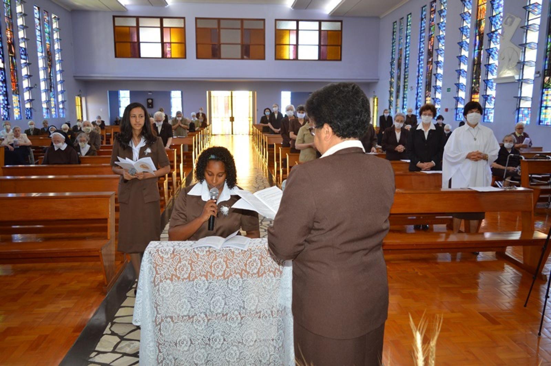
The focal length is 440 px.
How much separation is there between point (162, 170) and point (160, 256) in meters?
1.53

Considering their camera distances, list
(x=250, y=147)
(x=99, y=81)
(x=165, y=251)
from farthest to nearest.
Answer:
(x=99, y=81) > (x=250, y=147) > (x=165, y=251)

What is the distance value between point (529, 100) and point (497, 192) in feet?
23.7

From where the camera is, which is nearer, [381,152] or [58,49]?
[381,152]

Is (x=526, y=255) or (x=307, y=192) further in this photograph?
(x=526, y=255)

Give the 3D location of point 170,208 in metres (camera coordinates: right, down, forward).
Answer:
(-1.55, 0.38, 6.56)

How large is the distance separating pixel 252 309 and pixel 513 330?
77.5 inches

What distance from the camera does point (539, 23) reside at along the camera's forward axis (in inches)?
370

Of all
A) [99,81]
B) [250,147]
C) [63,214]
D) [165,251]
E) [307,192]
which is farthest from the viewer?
[99,81]

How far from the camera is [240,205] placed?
200 centimetres

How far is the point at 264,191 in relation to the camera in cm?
209

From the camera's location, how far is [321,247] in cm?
138

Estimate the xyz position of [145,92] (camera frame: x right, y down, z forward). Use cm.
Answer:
(-624, -437, 2131)

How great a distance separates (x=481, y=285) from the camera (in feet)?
12.3

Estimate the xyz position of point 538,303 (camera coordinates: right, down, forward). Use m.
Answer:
(2.03, 0.93, 3.42)

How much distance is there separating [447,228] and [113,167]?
12.6 ft

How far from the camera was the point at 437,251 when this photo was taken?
4004 mm

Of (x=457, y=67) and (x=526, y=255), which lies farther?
(x=457, y=67)

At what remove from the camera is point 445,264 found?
4258mm

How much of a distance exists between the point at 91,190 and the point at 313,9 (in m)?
17.3

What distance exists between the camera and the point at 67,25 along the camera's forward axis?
60.9ft

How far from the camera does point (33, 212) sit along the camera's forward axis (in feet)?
11.8

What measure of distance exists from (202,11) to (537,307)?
61.9 ft
